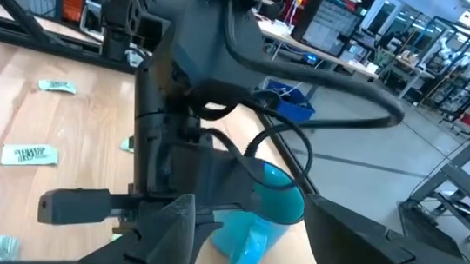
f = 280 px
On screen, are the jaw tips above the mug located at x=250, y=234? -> yes
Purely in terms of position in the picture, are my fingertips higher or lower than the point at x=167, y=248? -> higher
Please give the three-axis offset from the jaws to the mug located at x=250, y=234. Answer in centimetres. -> right by 2.1 cm / down by 13.2 cm / forward by 16.4 cm
